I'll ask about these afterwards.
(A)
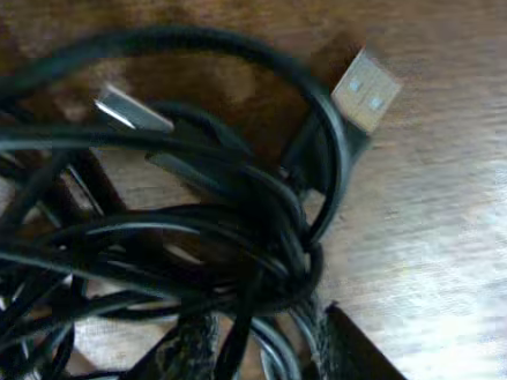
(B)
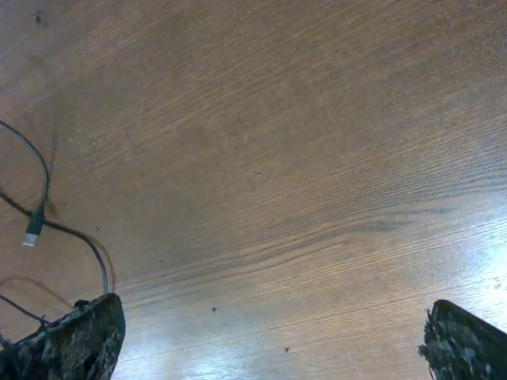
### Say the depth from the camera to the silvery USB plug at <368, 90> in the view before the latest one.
8.1 centimetres

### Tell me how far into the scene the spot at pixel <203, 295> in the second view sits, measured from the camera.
40.5 centimetres

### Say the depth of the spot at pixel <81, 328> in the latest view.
7.7 centimetres

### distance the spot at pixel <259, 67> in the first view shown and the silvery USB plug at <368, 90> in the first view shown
2.4 centimetres

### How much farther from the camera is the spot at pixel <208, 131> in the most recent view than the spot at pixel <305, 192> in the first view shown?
26.6 centimetres

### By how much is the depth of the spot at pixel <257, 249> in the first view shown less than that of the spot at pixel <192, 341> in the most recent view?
34.0 centimetres

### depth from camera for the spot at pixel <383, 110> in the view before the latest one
8.4 centimetres

